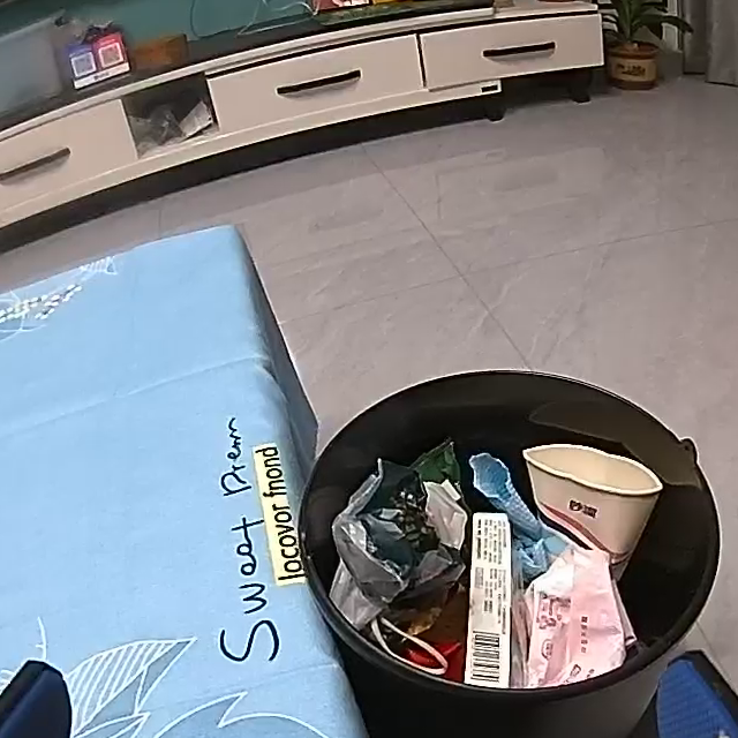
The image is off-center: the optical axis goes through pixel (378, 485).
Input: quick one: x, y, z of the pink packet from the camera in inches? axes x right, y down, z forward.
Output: [4.4, 3.5, 15.0]
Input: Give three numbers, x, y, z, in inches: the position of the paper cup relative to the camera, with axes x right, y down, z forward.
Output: [5.2, 0.8, 16.0]
